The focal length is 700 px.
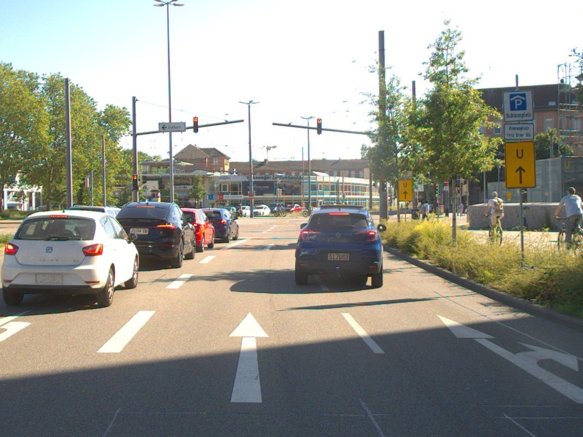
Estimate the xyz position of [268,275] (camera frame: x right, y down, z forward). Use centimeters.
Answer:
(-54, 127, 1640)

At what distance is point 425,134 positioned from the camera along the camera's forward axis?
20.4 meters

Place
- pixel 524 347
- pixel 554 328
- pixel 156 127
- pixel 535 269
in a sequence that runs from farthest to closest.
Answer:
pixel 156 127
pixel 535 269
pixel 554 328
pixel 524 347

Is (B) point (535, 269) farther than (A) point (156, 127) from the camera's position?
No

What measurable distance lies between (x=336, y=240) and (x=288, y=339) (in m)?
5.61

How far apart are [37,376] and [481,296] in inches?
346

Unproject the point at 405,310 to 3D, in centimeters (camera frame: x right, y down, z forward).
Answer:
(176, 137, 1104)

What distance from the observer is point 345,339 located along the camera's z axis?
8489mm

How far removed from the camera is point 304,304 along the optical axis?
37.6 feet

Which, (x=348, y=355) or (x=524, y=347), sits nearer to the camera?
(x=348, y=355)

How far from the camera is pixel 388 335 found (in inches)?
348

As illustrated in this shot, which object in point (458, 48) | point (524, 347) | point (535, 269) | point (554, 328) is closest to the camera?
point (524, 347)

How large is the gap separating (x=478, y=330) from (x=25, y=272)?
6473mm

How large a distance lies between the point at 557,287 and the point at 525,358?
4.37 meters

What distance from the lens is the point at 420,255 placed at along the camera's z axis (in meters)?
21.1

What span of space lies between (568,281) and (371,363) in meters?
4.88

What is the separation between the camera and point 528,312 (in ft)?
36.0

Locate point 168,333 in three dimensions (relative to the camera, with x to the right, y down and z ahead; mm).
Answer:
(-1519, 1349, 8589)

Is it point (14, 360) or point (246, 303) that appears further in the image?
point (246, 303)

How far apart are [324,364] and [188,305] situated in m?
4.55

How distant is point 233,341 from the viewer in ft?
26.7

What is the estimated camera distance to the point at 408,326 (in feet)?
31.4

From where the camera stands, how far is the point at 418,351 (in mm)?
7914
